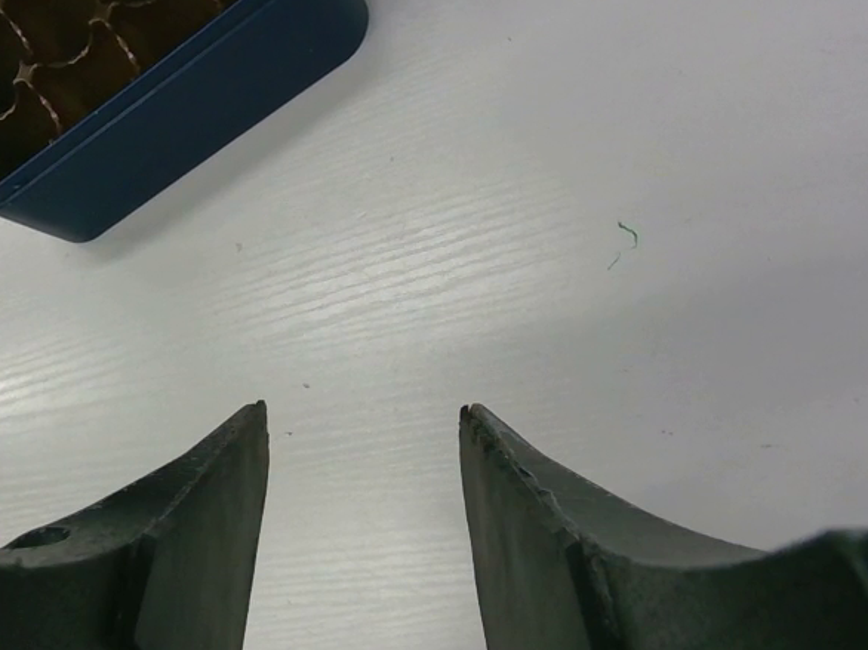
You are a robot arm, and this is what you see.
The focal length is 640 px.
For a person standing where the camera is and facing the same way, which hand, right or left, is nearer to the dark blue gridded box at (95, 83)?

left

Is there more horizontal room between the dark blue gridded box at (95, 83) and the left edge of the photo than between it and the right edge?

no

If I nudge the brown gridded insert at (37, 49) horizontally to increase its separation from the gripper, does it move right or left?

left

